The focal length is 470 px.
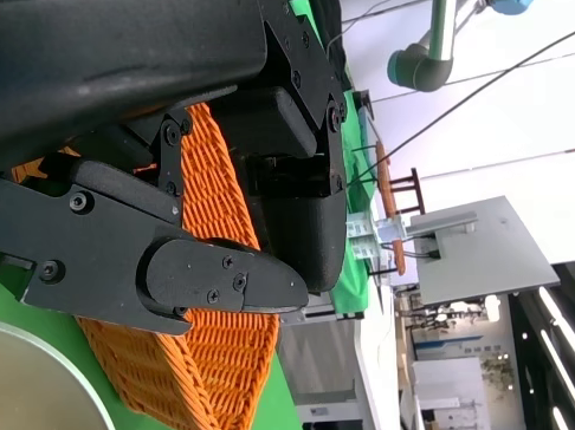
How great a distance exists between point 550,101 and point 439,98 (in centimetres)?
41.9

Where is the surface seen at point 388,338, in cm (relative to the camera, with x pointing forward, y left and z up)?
(154.5, -33.2, -40.6)

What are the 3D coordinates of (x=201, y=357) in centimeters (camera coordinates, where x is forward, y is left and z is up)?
(41.6, 7.7, -12.7)

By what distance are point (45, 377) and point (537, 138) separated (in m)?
2.05

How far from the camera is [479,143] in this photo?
192.2cm

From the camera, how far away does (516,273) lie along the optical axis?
1.26 meters

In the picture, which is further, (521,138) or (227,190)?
(521,138)

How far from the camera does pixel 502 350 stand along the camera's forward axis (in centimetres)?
449.8

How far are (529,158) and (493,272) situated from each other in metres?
0.87

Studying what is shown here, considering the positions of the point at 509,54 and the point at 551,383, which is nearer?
the point at 509,54

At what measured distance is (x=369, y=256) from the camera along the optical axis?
3.406 ft

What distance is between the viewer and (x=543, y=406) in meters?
4.53

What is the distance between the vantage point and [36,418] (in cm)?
21.4

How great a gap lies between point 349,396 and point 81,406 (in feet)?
3.67

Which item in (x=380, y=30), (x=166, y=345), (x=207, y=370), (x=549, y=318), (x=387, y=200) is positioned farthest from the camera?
(x=549, y=318)

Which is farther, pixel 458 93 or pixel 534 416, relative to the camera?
pixel 534 416

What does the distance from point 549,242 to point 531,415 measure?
324.5cm

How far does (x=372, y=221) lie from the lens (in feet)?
3.33

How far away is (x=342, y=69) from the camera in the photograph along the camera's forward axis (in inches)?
51.56

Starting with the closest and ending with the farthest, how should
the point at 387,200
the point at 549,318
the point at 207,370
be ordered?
the point at 207,370, the point at 387,200, the point at 549,318

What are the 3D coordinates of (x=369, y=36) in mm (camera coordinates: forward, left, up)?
(1735, -311, 678)

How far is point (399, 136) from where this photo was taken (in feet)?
6.42

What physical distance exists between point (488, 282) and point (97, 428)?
1228mm
